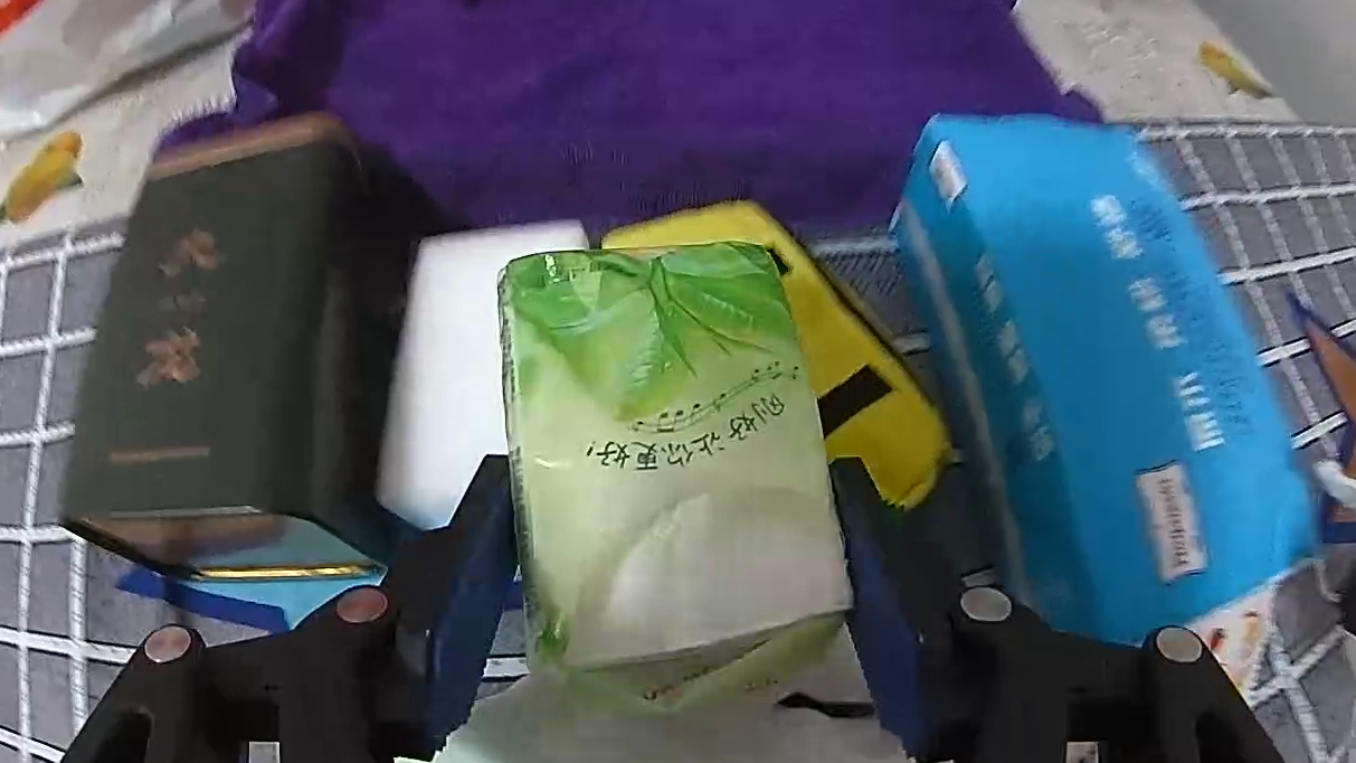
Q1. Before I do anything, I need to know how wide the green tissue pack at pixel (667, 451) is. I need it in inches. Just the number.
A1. 2.0

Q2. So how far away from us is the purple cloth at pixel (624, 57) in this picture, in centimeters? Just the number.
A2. 28.5

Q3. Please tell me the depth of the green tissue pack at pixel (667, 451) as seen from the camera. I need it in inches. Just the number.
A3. 4.2

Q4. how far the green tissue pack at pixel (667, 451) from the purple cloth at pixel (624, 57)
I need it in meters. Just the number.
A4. 0.220

